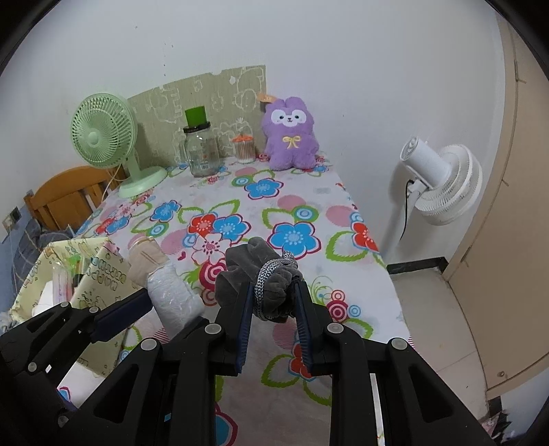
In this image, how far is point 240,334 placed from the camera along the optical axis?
77 millimetres

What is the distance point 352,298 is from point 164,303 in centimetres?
20.6

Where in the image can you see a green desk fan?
[103, 130]

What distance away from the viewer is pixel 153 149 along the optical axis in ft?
1.97

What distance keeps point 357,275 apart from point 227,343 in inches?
9.00

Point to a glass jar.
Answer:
(202,151)

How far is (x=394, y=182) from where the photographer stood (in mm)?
695

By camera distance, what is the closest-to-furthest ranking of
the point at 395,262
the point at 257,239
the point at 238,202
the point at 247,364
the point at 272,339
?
the point at 257,239, the point at 247,364, the point at 272,339, the point at 238,202, the point at 395,262

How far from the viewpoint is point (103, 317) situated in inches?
3.48

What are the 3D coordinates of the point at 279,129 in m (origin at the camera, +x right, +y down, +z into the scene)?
(0.016, -0.264, 0.482)

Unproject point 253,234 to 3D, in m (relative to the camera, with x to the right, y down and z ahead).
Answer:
(-0.030, -0.001, 0.337)

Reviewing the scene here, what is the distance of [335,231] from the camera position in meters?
0.33

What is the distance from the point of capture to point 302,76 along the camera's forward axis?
0.48 m

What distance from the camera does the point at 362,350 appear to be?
63 millimetres

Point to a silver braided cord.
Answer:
(263,276)

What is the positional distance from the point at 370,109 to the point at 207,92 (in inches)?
19.83

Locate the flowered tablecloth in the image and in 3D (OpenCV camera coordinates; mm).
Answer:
(302, 206), at (55, -54, 388)

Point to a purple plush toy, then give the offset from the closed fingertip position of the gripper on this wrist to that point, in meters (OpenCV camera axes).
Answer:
(290, 134), offset (0.042, -0.285, 0.349)

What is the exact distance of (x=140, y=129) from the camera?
547 mm

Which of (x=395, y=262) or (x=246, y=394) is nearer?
(x=246, y=394)

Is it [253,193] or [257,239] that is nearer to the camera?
[257,239]

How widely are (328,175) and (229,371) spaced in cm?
48.6
